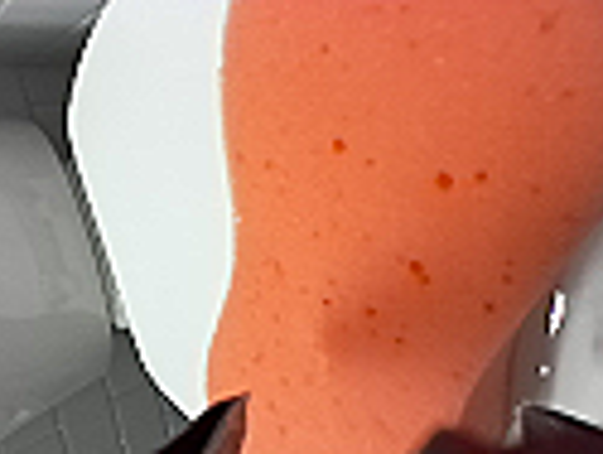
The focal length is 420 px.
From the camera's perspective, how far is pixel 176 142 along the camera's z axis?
286mm

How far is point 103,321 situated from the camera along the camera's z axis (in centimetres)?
52.5

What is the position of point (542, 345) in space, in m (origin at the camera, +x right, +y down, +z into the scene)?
(0.088, 0.043, 0.150)

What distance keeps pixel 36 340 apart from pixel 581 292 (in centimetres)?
52.4

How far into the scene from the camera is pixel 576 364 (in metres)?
0.145

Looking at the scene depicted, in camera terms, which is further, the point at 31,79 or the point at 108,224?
the point at 31,79

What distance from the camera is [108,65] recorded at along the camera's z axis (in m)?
0.322

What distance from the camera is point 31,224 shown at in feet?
1.518

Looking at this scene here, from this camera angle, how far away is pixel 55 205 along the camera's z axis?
0.480 metres

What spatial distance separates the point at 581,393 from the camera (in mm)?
146

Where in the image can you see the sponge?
[426,205]

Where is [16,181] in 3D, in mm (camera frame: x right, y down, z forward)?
(-307, -49, 460)

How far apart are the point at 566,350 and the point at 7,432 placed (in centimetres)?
59.9

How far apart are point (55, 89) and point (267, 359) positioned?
57.7cm

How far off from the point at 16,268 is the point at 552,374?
49.8cm

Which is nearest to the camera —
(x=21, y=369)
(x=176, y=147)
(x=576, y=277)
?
(x=576, y=277)

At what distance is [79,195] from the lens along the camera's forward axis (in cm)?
50.0

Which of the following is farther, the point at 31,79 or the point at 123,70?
the point at 31,79
